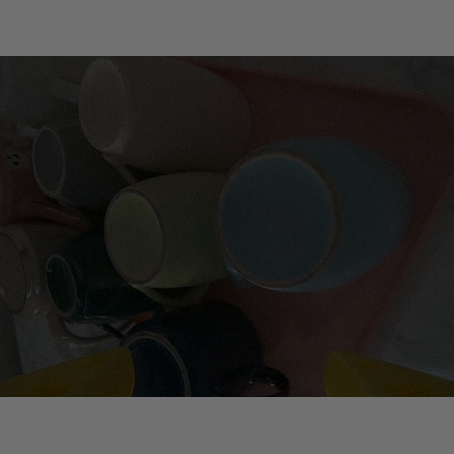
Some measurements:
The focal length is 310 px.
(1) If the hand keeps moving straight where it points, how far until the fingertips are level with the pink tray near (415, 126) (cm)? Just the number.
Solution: 11.9
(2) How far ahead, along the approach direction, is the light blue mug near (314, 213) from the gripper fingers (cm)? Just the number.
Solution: 3.9
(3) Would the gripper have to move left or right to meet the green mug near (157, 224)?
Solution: left
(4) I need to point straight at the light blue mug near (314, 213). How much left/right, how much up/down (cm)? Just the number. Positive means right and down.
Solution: [+3.1, -3.5]
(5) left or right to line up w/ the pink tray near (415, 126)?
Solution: right
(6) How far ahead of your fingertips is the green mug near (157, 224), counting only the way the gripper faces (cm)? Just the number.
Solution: 8.5
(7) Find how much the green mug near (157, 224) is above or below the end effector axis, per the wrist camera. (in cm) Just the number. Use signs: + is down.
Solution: -1.3
